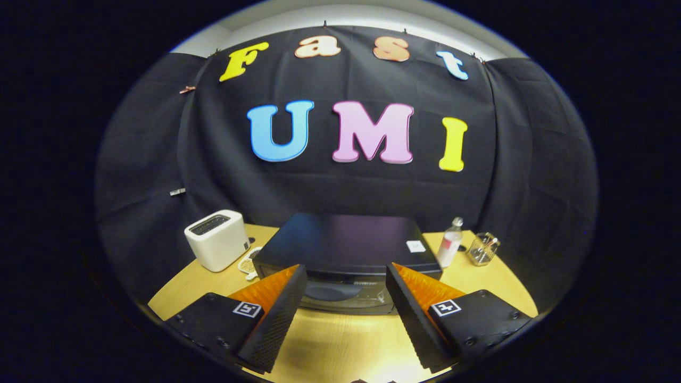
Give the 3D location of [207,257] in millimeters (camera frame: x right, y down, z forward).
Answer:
(-416, 202, 371)

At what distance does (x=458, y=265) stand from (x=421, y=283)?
0.524 meters

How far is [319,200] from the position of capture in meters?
0.845

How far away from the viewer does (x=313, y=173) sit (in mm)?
803

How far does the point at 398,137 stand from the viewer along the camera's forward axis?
29.01 inches

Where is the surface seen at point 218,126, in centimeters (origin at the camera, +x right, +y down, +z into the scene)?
(-70.4, -45.8, 68.6)

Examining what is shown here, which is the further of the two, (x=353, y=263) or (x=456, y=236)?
(x=456, y=236)

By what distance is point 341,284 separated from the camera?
271mm

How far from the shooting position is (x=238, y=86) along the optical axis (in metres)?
0.619

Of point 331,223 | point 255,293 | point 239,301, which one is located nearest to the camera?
point 239,301

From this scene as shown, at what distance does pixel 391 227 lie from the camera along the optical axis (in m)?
0.400

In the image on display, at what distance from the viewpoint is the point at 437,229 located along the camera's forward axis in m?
0.903

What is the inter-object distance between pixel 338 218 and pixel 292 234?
5.13 inches

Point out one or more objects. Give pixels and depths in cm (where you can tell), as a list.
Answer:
- glass holder [483, 248]
- red label [447, 243]: 44.8 cm
- small pale dish [249, 263]: 46.5 cm
- black toaster oven [346, 242]: 34.4 cm
- white slot toaster [217, 239]: 40.0 cm
- wooden table [330, 340]

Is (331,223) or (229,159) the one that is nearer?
(331,223)

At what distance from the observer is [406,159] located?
77.1 centimetres

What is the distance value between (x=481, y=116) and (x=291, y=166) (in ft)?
3.713

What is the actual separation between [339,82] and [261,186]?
0.706 metres
